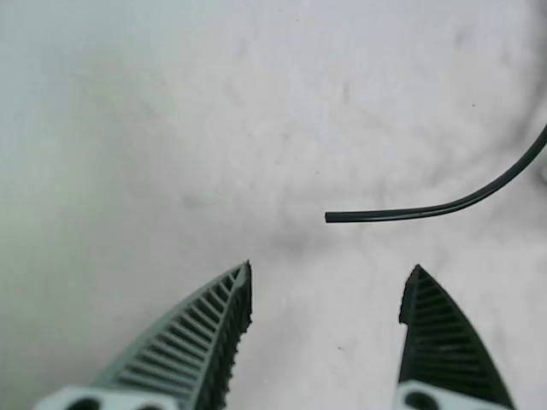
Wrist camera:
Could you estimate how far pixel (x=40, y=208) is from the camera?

Estimated at 17.4 cm.

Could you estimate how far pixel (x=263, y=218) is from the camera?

Estimated at 16.3 cm.

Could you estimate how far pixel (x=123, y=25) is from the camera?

Estimated at 18.5 cm.

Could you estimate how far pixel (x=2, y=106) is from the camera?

Estimated at 18.5 cm.

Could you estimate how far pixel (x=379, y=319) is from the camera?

Estimated at 15.5 cm.

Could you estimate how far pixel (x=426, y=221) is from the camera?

Estimated at 16.1 cm.

